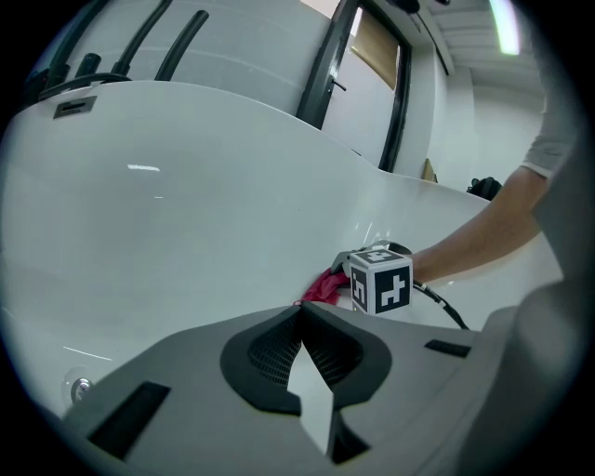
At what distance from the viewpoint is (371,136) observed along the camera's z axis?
34.36 inches

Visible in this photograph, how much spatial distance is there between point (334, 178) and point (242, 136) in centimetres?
19.3

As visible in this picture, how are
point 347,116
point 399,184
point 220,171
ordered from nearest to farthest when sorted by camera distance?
1. point 220,171
2. point 399,184
3. point 347,116

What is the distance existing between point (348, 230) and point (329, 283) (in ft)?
0.470

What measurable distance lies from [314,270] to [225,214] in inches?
8.51

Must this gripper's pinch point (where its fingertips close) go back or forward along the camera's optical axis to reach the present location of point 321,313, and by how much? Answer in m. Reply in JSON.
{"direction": "back", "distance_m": 0.024}

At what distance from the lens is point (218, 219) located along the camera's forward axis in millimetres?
183

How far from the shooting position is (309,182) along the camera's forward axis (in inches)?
9.85

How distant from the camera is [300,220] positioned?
0.260 m

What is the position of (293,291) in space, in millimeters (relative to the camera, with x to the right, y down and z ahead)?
(-11, 117, 289)

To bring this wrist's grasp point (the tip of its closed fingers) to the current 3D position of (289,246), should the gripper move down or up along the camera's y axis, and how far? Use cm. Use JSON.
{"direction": "up", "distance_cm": 3.5}

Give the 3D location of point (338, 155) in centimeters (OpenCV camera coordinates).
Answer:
(8.8, -17.6, 27.2)

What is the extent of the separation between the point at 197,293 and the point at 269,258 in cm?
13.1

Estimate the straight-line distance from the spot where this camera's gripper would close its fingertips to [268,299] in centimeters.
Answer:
17.6

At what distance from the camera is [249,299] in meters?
0.234

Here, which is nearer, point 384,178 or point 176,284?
point 176,284

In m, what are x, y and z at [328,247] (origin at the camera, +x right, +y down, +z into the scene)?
(0.070, 0.025, 0.318)

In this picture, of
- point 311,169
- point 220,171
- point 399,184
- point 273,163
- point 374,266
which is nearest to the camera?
point 374,266

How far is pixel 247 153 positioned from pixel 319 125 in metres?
0.748

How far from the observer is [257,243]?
0.224 meters

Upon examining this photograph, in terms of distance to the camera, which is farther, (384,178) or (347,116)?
(347,116)

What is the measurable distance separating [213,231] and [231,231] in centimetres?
2.7

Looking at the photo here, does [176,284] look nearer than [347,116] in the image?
Yes

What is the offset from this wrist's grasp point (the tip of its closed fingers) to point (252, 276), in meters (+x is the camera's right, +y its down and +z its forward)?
(-0.087, 0.015, 0.120)

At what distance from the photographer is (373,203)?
1.175 feet

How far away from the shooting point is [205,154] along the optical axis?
154mm

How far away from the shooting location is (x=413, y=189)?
282 millimetres
